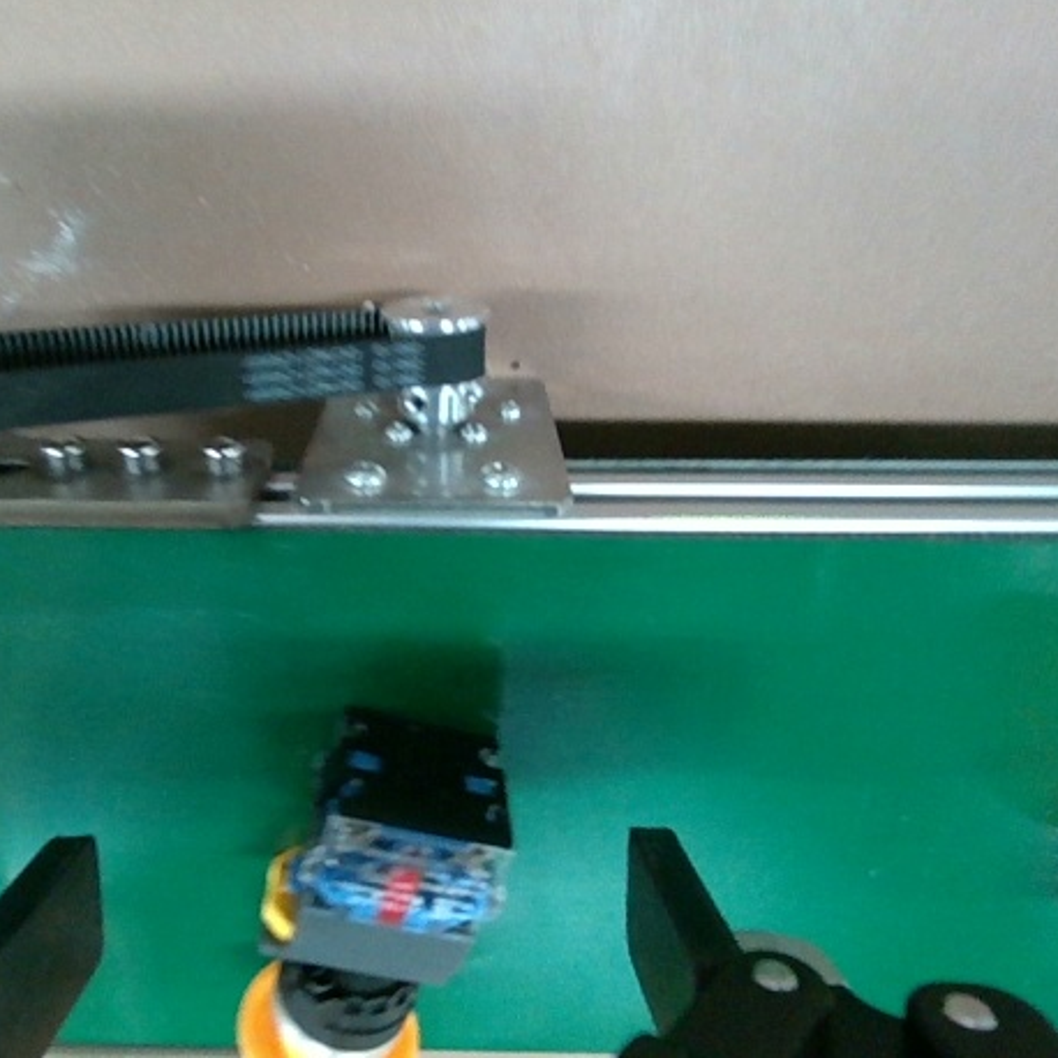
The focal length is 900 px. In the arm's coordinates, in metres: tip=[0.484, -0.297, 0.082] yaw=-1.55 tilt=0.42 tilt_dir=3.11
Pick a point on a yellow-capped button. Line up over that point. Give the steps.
Yellow-capped button: pixel (414, 842)
Where the gripper would land: (369, 852)
Error right in the image ≈ 0.009 m
Error up in the image ≈ 0.004 m
Image right, in the arm's axes = (cos(yaw), sin(yaw)) = (cos(-1.55), sin(-1.55)) = (0.021, -1.000)
Image up, in the arm's axes = (-sin(yaw), cos(yaw)) = (1.000, 0.021)
Move = error right × image right + error up × image up = 0.009 × (0.021, -1.000) + 0.004 × (1.000, 0.021) = (0.004, -0.009) m
Goal = tip + move = (0.484, -0.297) + (0.004, -0.009) = (0.488, -0.306) m
Length of the move = √(0.004² + (-0.009)²) = 0.010 m
Already lined up (within 0.02 m)? 0.010 < 0.02, so yes
